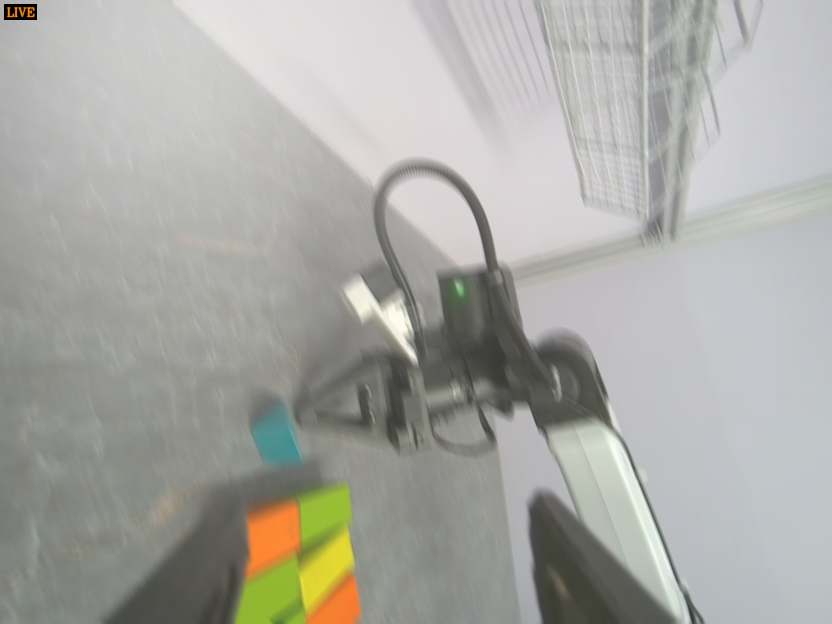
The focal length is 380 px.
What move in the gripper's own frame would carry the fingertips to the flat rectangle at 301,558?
left 56 millimetres / down 191 millimetres / forward 104 millimetres
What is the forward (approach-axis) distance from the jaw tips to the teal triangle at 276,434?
155 millimetres
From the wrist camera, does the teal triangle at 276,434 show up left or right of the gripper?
left
